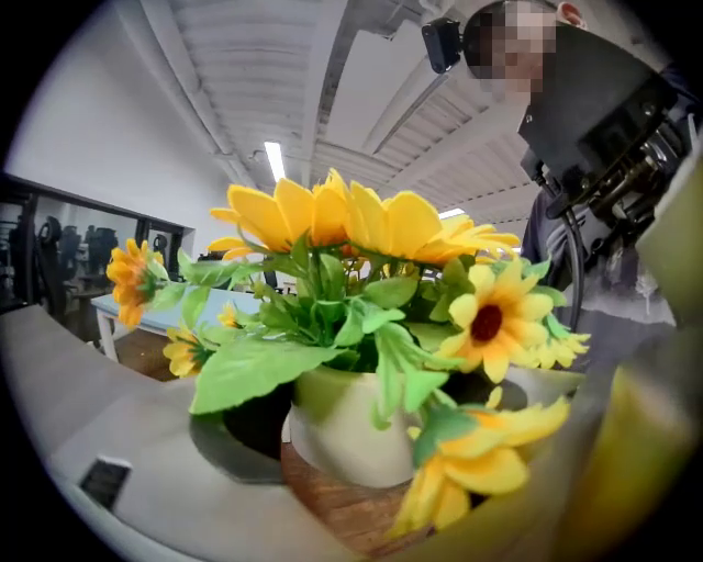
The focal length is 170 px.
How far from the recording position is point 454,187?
2819mm

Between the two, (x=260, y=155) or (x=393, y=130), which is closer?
(x=393, y=130)

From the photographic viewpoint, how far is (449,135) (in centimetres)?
157.0

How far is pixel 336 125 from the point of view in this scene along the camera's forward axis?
4.795 ft

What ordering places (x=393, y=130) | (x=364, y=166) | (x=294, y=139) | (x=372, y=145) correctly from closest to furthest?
(x=393, y=130), (x=372, y=145), (x=294, y=139), (x=364, y=166)

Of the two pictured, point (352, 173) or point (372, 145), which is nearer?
point (372, 145)

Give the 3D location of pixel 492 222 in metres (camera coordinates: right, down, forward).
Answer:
(3.564, -1.447, 3.908)

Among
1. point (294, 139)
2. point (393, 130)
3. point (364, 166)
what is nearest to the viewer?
point (393, 130)

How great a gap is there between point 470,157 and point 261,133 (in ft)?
10.507

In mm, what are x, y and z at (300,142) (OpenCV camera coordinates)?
(-1070, -2125, 2148)

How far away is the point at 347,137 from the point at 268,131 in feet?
4.567

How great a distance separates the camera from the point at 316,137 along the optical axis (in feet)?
6.678

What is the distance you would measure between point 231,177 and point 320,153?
1700mm

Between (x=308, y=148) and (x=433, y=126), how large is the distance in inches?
66.41

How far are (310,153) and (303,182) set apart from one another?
1.167 metres

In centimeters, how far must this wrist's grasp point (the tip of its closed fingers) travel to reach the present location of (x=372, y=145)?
232.8

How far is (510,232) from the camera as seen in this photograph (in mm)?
3518

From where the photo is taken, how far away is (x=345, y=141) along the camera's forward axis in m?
1.723

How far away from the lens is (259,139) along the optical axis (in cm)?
201.9

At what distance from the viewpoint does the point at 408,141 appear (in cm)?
191.1

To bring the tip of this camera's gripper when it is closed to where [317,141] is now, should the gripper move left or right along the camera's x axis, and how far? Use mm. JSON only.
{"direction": "left", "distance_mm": 769}

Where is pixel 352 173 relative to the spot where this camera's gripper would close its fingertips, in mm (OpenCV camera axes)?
(-306, -2087, 2961)

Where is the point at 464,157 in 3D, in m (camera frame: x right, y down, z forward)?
(1.438, -1.716, 1.932)

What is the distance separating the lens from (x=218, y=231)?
2681 millimetres

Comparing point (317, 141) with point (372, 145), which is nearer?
point (372, 145)

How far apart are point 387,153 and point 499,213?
3118 mm
